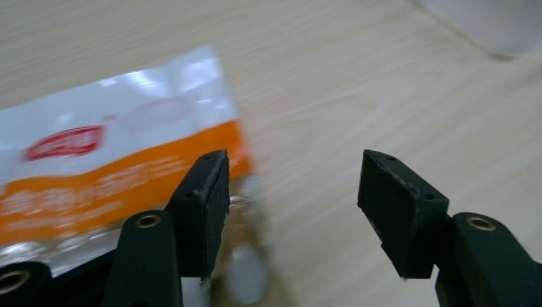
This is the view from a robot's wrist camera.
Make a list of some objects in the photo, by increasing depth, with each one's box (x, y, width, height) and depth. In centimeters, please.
orange white snack bag: [0, 47, 252, 228], 16.1 cm
white container: [414, 0, 128, 56], 28.2 cm

